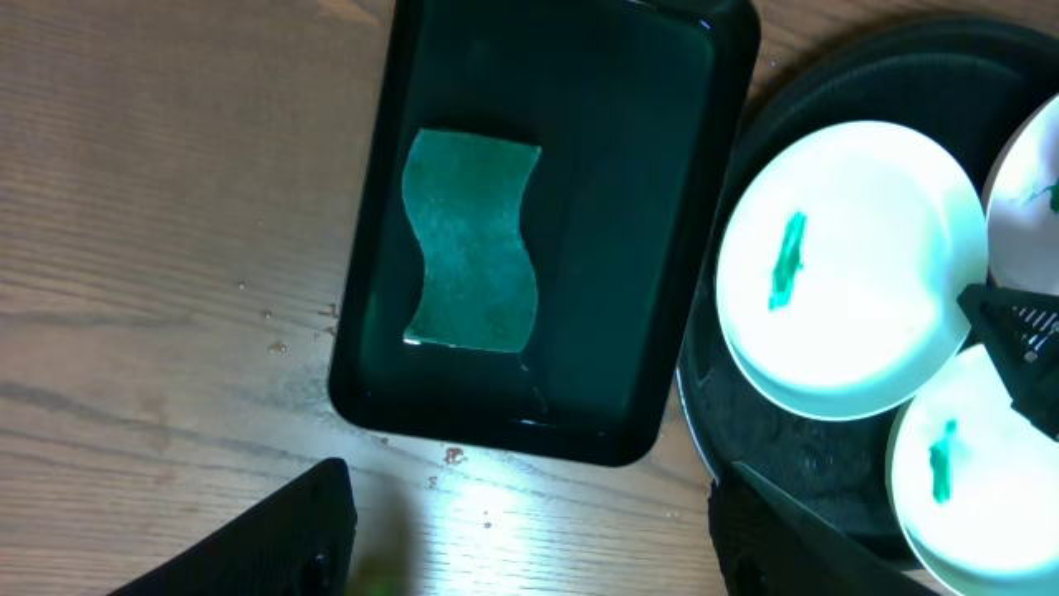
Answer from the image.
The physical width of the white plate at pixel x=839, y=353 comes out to 7 inches.
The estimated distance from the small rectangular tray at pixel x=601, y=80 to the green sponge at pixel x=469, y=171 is 4 inches.
